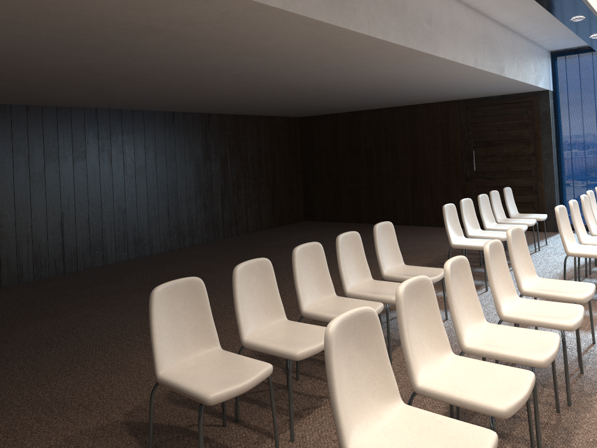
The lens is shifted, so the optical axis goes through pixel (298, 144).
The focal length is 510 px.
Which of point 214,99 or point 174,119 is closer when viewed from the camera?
point 214,99

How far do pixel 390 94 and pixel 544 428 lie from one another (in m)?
5.92

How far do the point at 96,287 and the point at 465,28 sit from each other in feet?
18.0

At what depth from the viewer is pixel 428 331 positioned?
2.64 meters

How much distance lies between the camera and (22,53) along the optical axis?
3.98m

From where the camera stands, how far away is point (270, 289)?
11.1 feet

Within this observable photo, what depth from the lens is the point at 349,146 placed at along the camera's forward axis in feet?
37.1

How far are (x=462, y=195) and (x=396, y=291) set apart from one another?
777 cm

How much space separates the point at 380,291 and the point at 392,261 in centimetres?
75

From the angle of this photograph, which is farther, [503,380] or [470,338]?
[470,338]

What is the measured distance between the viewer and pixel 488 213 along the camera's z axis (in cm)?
702

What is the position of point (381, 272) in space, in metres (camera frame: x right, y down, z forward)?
(0.73, 1.12, 4.49)

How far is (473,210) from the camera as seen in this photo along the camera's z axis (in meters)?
6.58

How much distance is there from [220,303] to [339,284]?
144cm

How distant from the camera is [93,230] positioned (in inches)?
311

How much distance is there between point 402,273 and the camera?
4.58 meters

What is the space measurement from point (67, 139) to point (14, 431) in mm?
5246

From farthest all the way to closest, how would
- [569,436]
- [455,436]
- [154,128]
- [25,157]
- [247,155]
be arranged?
[247,155]
[154,128]
[25,157]
[569,436]
[455,436]

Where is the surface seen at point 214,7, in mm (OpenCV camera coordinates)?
(-503, -818, 3049)

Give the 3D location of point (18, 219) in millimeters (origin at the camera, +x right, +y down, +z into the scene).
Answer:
(-3856, 1026, 7033)

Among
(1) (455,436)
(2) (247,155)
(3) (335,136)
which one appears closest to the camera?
(1) (455,436)

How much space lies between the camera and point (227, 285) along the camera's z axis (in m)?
6.30

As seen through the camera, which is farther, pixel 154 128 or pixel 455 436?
pixel 154 128
